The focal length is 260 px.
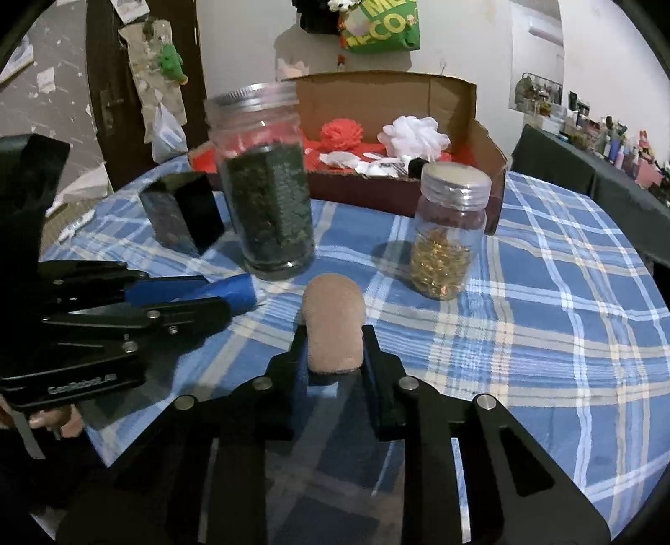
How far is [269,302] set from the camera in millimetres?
165

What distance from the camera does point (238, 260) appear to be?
0.201 meters

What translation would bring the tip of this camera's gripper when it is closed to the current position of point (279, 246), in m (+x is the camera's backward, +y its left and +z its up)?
(-0.036, 0.035, 0.050)

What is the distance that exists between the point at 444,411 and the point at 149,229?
33.5 cm

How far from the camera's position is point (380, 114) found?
39.5cm

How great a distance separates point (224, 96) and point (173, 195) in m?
0.101

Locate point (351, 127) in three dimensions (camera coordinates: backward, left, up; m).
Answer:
(-0.377, -0.031, 0.228)

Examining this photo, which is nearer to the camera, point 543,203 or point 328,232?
point 328,232

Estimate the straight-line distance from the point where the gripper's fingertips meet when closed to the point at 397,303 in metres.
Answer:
0.049

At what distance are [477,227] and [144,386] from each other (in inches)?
8.54

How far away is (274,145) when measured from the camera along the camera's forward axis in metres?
0.127

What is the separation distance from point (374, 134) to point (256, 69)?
4.049 ft

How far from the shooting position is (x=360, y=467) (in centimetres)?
8.7

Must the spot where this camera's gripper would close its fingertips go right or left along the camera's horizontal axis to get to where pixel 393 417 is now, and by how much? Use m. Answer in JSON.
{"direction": "right", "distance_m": 0.017}

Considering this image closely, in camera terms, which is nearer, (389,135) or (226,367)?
(226,367)

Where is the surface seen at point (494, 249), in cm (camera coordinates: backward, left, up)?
(-19.0, -13.8, 1.5)

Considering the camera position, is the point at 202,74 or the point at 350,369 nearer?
the point at 350,369

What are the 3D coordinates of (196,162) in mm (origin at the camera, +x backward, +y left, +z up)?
(-283, 178, 136)

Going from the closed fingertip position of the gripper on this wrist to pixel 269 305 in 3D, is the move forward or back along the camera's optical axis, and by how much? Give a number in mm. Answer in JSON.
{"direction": "forward", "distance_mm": 34}

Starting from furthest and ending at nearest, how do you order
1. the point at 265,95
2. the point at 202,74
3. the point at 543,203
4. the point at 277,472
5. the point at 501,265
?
the point at 202,74 > the point at 543,203 > the point at 501,265 > the point at 265,95 > the point at 277,472

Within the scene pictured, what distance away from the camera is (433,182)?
119 mm

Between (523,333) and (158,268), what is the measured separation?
11.51 inches

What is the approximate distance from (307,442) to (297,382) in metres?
0.044

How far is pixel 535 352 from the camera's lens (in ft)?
0.374

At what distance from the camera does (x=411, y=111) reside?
1.221 ft

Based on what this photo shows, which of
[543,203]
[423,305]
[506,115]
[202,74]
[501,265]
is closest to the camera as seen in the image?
[423,305]

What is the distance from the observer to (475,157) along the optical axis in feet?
0.942
